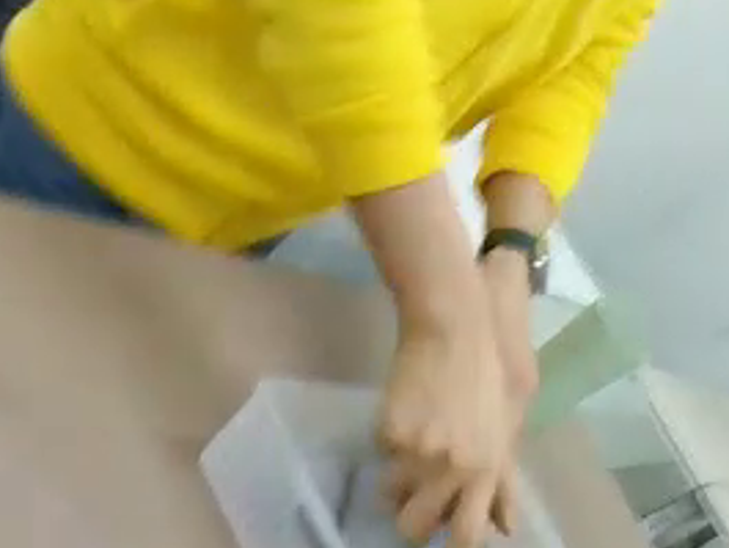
**Question:** Give me the depth of point <339, 106>. (in inches) Just the number.
**Answer:** 24.1

**Question:** In terms of distance from the camera, does point <210, 227> exceed point <281, 521>?
**Answer:** Yes

**Question:** In this picture, how far from the camera is point <587, 216>? (in inches) Just the number.
**Answer:** 143.3

